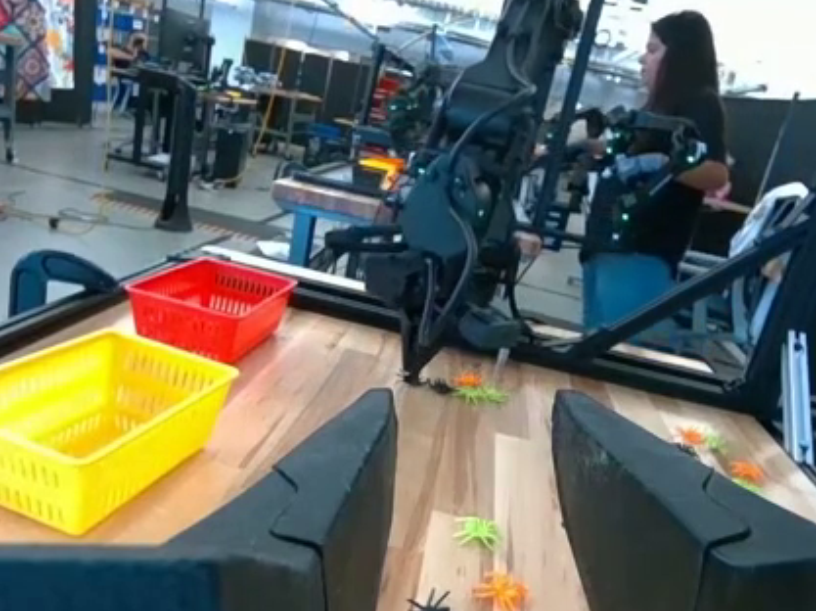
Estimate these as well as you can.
- jaw tip to the green spider seen at (478, 531) distance: 34.1 cm
- left/right shift for the orange spider seen at (503, 588): 3.7 cm right
- sideways and up-down end effector shift to the yellow basket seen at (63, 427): 25.4 cm left and 16.3 cm down
- the orange spider seen at (503, 588) ahead of fingertips along the tool axis: 20.1 cm
